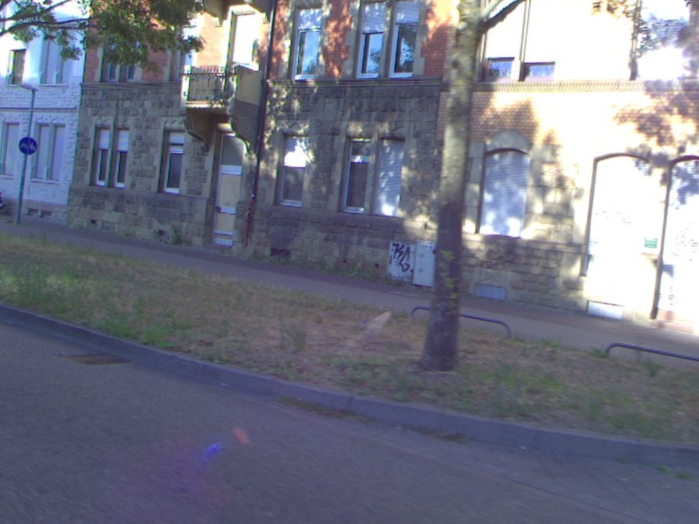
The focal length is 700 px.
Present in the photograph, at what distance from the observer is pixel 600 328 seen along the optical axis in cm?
1299

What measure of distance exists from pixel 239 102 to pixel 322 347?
45.6ft

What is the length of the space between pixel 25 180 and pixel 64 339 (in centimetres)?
2330

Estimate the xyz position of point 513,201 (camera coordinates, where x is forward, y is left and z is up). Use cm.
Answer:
(1603, -385, 137)

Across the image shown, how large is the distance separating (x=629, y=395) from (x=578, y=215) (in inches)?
331

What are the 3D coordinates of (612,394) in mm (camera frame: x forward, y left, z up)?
(6793, -2658, -1292)

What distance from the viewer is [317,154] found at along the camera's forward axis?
1970cm

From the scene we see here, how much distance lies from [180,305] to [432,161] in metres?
8.76

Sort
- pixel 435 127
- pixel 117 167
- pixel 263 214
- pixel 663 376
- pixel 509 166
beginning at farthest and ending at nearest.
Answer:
1. pixel 117 167
2. pixel 263 214
3. pixel 435 127
4. pixel 509 166
5. pixel 663 376

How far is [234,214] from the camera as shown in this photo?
71.2 ft

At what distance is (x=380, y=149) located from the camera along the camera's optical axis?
60.8ft

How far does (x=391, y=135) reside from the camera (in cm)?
1813

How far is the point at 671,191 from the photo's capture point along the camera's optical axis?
1371 centimetres

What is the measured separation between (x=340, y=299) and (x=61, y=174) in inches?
695

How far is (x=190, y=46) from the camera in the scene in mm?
17236

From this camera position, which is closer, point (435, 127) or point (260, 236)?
point (435, 127)

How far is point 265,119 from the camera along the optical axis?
21.0 metres

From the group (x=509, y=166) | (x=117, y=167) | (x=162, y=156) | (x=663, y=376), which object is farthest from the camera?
(x=117, y=167)

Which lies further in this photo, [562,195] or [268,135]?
[268,135]

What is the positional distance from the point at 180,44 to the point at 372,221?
20.0 feet

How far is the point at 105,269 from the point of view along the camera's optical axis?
14.8 m

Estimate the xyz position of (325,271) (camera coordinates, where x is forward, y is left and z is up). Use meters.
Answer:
(18.99, 0.59, -0.24)

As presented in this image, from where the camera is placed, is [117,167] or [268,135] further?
[117,167]
